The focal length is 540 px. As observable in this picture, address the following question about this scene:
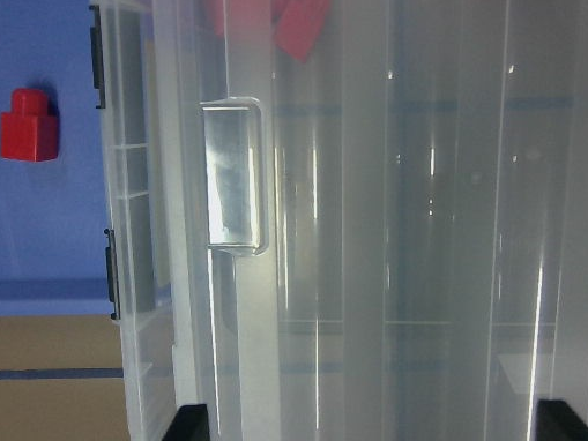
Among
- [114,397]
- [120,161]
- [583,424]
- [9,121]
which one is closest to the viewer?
[583,424]

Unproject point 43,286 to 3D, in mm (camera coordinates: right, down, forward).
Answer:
(-221, 59, 488)

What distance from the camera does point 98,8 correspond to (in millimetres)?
279

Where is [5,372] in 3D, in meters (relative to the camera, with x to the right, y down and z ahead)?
(-0.270, 0.142, 0.518)

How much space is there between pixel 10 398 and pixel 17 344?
57mm

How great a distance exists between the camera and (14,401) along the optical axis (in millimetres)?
523

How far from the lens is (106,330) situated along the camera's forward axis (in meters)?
0.501

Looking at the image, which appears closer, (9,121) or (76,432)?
(9,121)

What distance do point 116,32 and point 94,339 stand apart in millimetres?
318

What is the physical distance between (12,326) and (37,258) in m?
0.072

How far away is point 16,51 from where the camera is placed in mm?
459

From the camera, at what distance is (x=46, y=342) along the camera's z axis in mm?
508

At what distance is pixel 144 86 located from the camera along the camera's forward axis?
11.87 inches

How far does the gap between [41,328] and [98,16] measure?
0.330m

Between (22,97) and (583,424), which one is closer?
(583,424)

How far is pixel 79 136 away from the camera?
46.9 cm

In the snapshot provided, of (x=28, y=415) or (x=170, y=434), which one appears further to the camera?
(x=28, y=415)

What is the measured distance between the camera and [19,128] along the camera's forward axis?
0.441 meters

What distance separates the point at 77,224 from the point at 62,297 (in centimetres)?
6.4

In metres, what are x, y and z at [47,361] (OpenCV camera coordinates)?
(-0.228, 0.132, 0.512)

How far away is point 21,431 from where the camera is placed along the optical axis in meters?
0.529

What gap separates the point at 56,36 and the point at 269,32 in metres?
0.266

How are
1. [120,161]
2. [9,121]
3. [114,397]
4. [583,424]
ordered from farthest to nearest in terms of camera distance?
1. [114,397]
2. [9,121]
3. [120,161]
4. [583,424]
